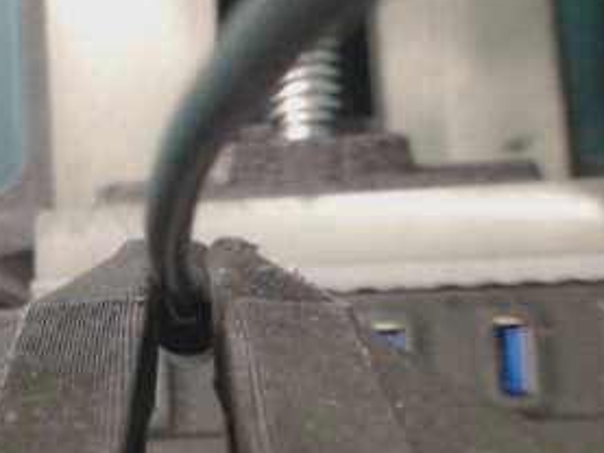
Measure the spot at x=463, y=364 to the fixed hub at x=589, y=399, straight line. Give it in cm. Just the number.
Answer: 2.2
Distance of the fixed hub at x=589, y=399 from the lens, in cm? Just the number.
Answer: 23.8
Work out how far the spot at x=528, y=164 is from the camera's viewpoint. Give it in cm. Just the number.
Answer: 25.1
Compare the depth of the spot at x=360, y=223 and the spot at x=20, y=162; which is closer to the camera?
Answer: spot at x=360, y=223
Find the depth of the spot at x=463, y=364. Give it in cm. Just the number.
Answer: 23.7
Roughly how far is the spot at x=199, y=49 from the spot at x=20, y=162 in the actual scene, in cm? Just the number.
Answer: 4.9
